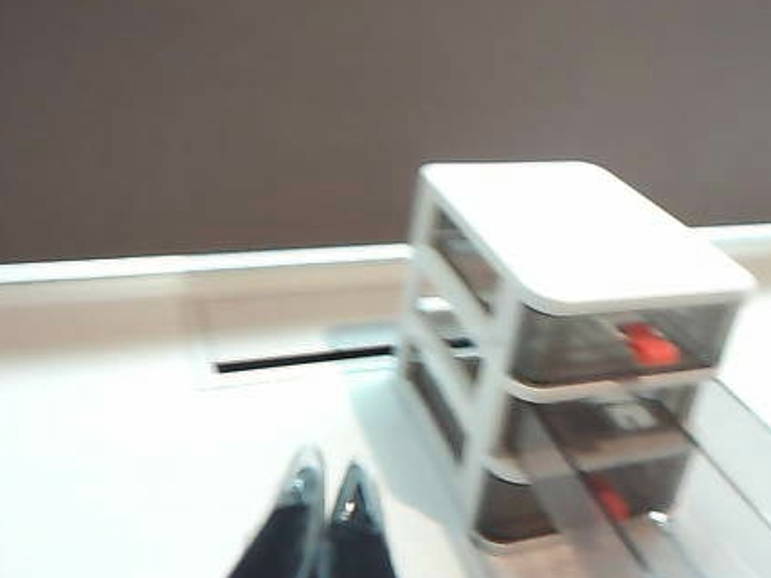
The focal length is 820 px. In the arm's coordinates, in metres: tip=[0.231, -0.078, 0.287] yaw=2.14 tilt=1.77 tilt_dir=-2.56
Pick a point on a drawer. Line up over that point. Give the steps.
Drawer: pixel (752, 501)
Where the gripper would land: below the image
Offset right in the image ≈ 0.203 m
Offset up in the image ≈ 0.269 m
Image right, in the arm's axes = (cos(yaw), sin(yaw)) = (cos(2.14), sin(2.14)) = (-0.539, 0.842)
Image up, in the arm's axes = (-sin(yaw), cos(yaw)) = (-0.842, -0.539)
Move = offset right · image right + offset up · image up = 0.203 · (-0.539, 0.842) + 0.269 · (-0.842, -0.539) = (-0.336, 0.026) m
Goal = tip + move = (0.231, -0.078) + (-0.336, 0.026) = (-0.105, -0.052) m
Length of the move = √((-0.336)² + 0.026²) = 0.337 m
Already lined up (within 0.02 m)? 0.337 ≥ 0.02, so no
